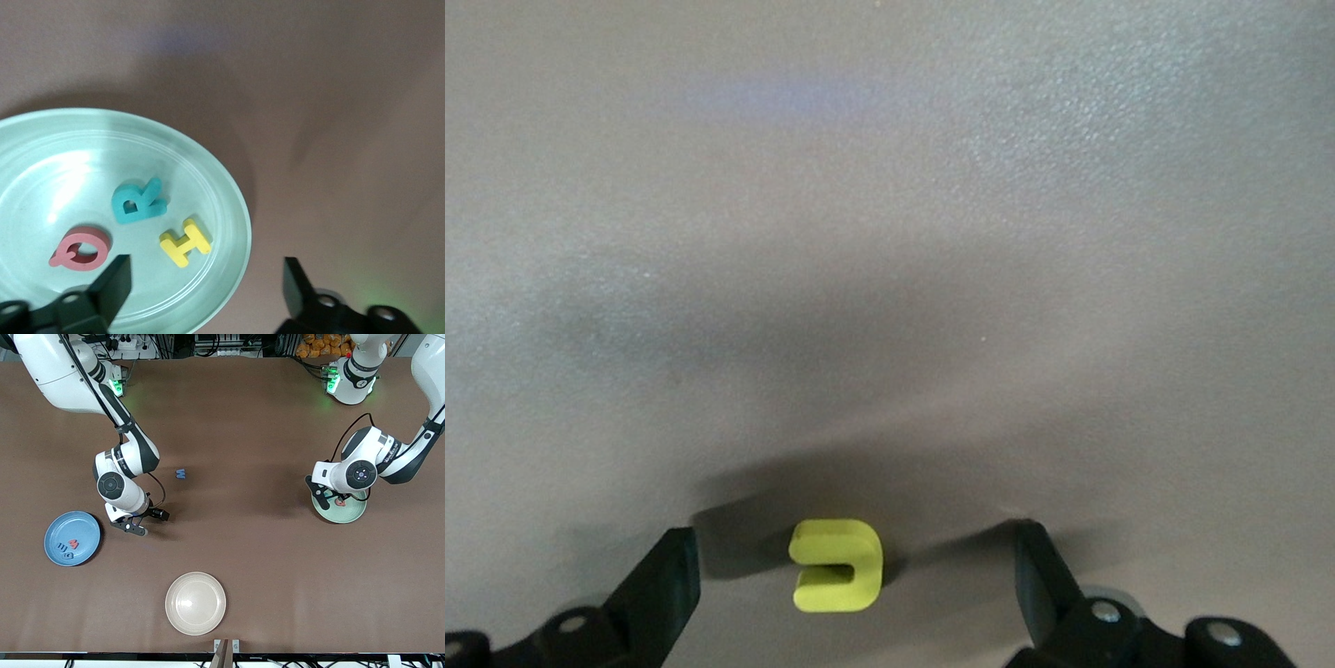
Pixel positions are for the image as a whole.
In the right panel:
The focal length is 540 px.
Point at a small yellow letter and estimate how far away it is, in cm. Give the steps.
Position in the image: (837, 566)
Opposite edges: (836, 519), (836, 612)
Apparent size = 612 - 519 = 93 px
Actual size ≈ 2.5 cm
Distance = focal length × actual size / apparent size = 540 × 2.5 / 93 = 14.5 cm
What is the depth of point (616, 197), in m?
0.128
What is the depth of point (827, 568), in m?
0.148
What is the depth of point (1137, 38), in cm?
11.9
